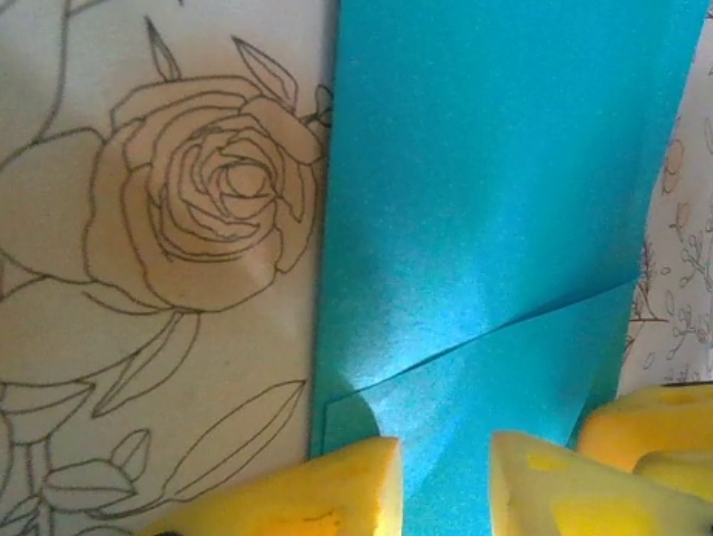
distance gripper fingertips→the blue paper at [523, 10]? Tell me briefly.
=> Something like 7.2 cm.
